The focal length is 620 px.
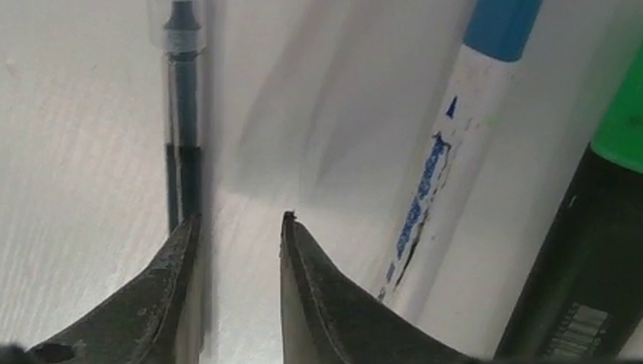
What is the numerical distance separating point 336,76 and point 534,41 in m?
0.044

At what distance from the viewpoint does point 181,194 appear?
0.529 ft

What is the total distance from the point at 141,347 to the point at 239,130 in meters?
0.088

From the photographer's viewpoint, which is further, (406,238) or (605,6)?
(406,238)

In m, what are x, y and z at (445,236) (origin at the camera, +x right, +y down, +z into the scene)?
(0.030, 0.013, 0.157)

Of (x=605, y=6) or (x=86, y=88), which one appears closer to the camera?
(x=605, y=6)

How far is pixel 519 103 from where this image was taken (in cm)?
14.4

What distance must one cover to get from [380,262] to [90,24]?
3.80 inches

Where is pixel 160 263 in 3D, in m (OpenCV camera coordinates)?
(-0.029, 0.014, 0.106)

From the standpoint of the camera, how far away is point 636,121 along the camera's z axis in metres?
0.132

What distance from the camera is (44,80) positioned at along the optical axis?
15.4 cm

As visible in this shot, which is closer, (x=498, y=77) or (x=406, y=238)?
(x=498, y=77)

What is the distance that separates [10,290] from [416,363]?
0.159 meters

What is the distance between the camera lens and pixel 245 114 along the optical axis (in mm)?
152

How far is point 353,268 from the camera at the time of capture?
168mm

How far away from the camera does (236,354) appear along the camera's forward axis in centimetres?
18.6

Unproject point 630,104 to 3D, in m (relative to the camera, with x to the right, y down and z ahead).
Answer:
(0.062, -0.016, 0.132)

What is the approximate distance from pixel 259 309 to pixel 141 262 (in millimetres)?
37

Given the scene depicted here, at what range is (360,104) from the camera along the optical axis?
0.485 ft

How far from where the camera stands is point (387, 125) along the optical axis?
0.491ft

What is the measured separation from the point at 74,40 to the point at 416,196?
0.094 metres
